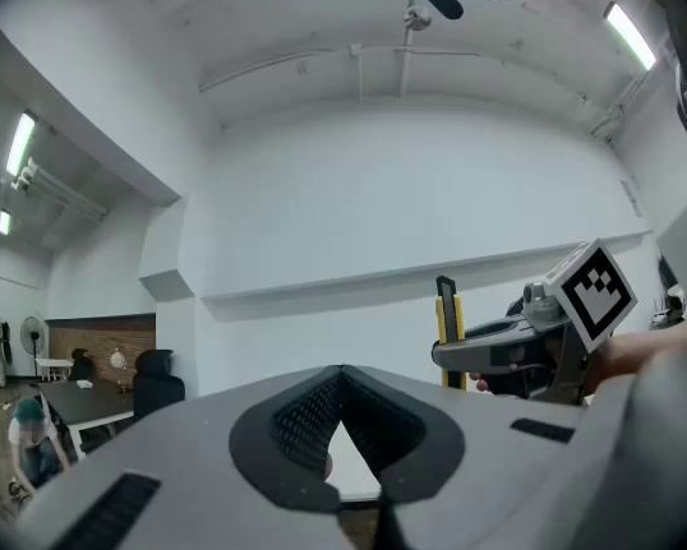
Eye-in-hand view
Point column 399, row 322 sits 97.8 centimetres from the camera.
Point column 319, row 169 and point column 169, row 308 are 129.6 centimetres apart.
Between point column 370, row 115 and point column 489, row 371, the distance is 165.4 centimetres.
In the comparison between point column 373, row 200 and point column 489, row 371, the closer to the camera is point column 489, row 371.
